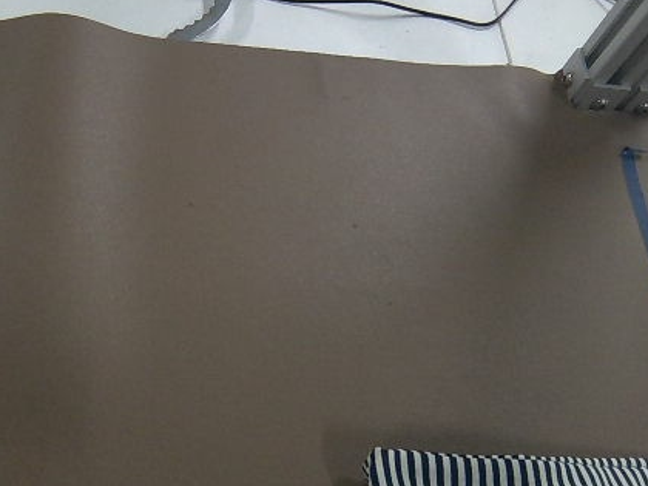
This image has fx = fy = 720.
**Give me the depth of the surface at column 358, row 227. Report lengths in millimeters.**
398 millimeters

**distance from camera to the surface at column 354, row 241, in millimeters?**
393 millimeters

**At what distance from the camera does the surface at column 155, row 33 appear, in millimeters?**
567 millimeters

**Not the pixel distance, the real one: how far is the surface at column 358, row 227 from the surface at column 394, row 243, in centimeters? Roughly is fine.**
2 centimeters

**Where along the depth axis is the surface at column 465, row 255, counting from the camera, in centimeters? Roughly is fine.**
41 centimeters

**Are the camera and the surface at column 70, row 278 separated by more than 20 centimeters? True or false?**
true

